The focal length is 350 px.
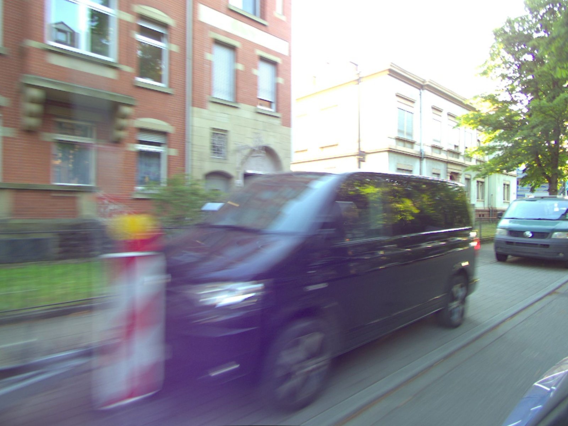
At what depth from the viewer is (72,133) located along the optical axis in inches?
410

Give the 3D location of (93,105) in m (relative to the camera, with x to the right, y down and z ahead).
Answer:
(-1.21, -0.66, 2.16)

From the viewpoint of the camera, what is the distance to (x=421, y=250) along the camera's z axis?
3.97 metres

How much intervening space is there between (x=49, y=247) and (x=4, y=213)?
76.4 inches

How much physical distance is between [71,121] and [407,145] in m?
19.3

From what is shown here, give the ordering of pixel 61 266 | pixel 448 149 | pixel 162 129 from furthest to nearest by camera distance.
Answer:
pixel 448 149
pixel 162 129
pixel 61 266

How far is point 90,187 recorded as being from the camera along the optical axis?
8.88m

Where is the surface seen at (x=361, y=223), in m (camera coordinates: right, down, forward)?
(0.81, 0.11, 3.75)

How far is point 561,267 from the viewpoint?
32.1 feet

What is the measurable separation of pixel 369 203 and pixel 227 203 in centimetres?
150

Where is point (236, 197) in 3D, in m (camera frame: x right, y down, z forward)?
(-0.51, -0.16, 3.68)

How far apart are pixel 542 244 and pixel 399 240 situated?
856 centimetres

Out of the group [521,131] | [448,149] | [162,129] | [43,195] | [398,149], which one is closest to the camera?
[43,195]

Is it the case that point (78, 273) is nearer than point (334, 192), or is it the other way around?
point (334, 192)

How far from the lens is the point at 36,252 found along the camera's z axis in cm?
817

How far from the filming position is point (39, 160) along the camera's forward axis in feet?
30.8

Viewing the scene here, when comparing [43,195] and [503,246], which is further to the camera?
[503,246]

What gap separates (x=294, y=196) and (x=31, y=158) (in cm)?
931

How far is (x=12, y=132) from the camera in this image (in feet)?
29.3

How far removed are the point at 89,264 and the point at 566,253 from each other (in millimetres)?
11910

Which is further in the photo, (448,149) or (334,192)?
(448,149)

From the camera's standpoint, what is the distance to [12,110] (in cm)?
893

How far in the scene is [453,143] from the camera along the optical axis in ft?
89.8
